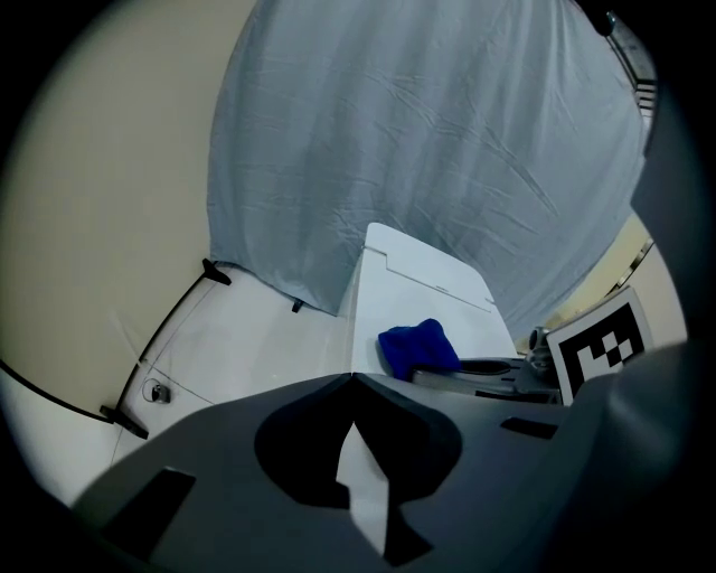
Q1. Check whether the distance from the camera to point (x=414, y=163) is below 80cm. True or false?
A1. True.

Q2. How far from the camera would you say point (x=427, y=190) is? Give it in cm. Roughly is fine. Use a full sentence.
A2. The depth of point (x=427, y=190) is 46cm.

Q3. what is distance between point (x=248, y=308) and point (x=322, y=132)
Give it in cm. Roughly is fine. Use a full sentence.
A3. The distance separating point (x=248, y=308) and point (x=322, y=132) is roughly 73cm.

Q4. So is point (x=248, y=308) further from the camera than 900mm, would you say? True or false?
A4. False.

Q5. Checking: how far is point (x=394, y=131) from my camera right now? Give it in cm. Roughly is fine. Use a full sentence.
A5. The z-distance from the camera to point (x=394, y=131) is 37cm.

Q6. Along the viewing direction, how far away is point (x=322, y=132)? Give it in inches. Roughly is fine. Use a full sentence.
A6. The estimated depth of point (x=322, y=132) from the camera is 15in.

